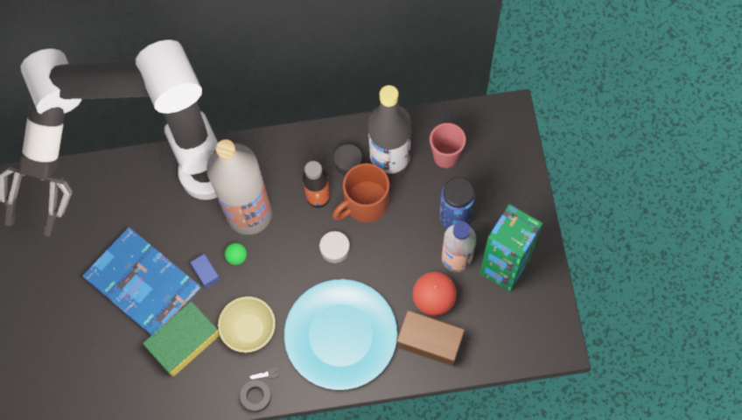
**depth of the cylinder near (334, 247)
Reply in plain English.**
The z-distance from the camera to the cylinder near (334, 247) is 2.07 m.

**distance camera the bowl near (246, 324)
Reply in plain English.**
Measured from the camera, the bowl near (246, 324) is 2.04 m away.

**Let me know the depth of the box near (510, 247). Reply in plain English.**
From the lens, the box near (510, 247) is about 1.86 m away.

**I want to know how far the block near (205, 270) is from the camera. Reply in plain English.**
The estimated depth of the block near (205, 270) from the camera is 2.06 m.

**Tell me the distance between the bowl near (246, 324) and the block near (205, 270). Reply in plain English.**
From the bowl near (246, 324) to the block near (205, 270) it is 0.13 m.

